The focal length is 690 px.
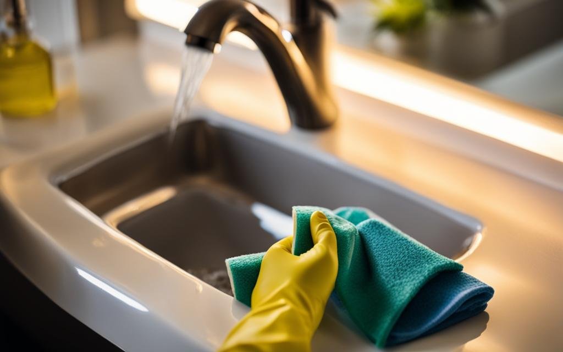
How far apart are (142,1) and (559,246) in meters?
0.89

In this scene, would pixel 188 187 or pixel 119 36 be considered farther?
pixel 119 36

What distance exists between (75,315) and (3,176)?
25 cm

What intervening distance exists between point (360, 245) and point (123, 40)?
83cm

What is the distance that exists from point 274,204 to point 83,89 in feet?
1.28

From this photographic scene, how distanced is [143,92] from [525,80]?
0.59 m

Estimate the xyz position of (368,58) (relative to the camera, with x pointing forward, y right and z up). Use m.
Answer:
(1.03, 0.13, 0.18)

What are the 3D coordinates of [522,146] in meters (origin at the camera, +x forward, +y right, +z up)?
(0.86, 0.30, 0.04)

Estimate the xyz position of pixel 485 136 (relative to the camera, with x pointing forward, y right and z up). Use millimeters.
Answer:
(895, 265, 51)

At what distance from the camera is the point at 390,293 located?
0.60m

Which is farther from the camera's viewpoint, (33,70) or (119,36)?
(119,36)

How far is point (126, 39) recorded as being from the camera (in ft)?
4.32

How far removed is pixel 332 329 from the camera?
619mm

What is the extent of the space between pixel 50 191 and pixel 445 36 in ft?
2.02

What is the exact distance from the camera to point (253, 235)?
37.4 inches

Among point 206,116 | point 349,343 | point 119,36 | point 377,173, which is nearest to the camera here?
point 349,343

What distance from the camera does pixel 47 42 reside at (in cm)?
119

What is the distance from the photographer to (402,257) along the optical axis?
0.63 m

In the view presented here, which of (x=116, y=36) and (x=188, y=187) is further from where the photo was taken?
(x=116, y=36)

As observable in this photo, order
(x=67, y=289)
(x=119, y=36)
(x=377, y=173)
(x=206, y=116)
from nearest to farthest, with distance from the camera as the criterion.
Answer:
(x=67, y=289) < (x=377, y=173) < (x=206, y=116) < (x=119, y=36)

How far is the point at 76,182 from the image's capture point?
92 cm

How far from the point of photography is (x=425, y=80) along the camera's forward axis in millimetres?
954

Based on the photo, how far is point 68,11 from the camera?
1.27 m
